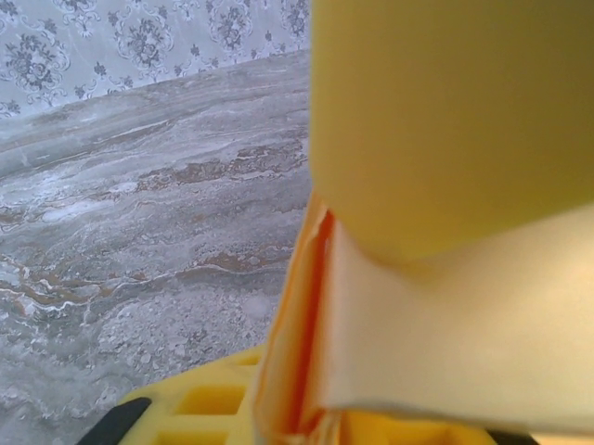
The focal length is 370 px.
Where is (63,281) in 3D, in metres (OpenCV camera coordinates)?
(-0.113, 0.028, 0.171)

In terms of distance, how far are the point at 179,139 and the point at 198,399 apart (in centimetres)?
25.8

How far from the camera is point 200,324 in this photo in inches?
5.98

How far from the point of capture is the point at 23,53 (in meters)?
0.347

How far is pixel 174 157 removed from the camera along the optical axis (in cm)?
26.6

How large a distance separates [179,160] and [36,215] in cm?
9.4

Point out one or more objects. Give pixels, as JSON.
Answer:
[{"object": "box", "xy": [464, 343]}]

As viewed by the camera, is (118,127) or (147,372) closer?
(147,372)

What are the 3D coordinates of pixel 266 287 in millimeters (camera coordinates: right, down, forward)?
(-16, 30, 167)

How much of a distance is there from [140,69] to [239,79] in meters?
0.122

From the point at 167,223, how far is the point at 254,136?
0.386 feet

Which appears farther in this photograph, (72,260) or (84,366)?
(72,260)

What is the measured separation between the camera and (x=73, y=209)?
21.7cm

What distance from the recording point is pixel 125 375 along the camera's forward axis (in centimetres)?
13.4

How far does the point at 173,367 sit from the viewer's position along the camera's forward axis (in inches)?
5.38

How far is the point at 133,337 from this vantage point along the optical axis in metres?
0.147

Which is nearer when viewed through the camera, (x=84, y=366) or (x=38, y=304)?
(x=84, y=366)

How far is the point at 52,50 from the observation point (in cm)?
36.1
